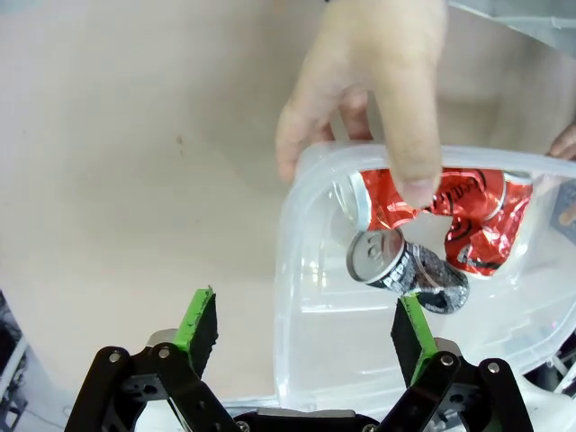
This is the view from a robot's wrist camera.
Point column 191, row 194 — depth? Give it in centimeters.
33.9 centimeters

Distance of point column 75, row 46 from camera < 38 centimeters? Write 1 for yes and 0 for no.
1

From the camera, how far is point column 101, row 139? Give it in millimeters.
296 millimeters

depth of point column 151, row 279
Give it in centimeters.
37.6 centimeters

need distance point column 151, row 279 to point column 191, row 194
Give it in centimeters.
12.5 centimeters

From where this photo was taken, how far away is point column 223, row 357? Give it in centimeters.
45.2 centimeters

